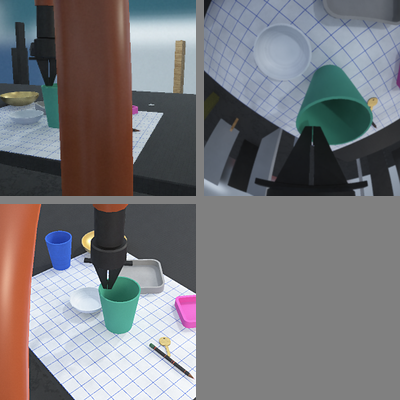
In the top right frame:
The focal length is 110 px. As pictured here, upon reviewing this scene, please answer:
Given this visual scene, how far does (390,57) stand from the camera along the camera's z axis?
0.511 feet

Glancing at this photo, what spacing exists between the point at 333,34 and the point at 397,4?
12.9 centimetres

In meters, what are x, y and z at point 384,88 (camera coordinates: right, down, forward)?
(0.173, -0.020, 0.198)

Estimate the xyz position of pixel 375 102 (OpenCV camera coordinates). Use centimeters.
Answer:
(16.4, 1.0, 22.0)

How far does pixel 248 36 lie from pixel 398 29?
0.860 ft

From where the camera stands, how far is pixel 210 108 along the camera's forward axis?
110.1 centimetres

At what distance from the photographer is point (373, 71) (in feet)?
0.59

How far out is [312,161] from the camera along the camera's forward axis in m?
2.19

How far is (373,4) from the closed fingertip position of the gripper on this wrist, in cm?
19.8

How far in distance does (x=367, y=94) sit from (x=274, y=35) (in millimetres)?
212

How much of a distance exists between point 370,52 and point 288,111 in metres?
0.22

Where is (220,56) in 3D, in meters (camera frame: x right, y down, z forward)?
(-0.181, -0.089, 0.198)

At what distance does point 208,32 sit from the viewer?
162 mm

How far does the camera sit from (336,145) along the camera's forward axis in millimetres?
357

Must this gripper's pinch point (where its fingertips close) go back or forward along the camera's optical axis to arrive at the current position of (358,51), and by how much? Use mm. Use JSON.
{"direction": "forward", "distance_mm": 35}

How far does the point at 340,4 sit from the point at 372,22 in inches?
2.31

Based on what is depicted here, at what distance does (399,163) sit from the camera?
1459 millimetres

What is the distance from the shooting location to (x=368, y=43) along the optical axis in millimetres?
151

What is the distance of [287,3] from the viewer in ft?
0.43

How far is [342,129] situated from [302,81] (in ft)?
0.37
